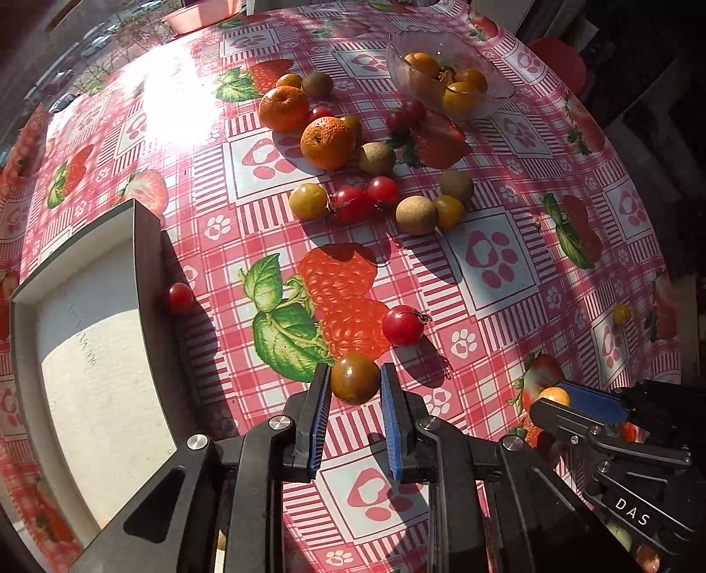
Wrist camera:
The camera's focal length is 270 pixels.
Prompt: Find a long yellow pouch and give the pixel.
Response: No long yellow pouch in this image.

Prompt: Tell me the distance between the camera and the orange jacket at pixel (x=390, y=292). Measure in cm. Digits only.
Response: Not in frame.

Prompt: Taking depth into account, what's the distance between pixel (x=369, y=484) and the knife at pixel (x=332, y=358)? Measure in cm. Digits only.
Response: No knife in this image.

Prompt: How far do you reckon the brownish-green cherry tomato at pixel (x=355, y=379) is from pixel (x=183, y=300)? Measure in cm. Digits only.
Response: 10.5

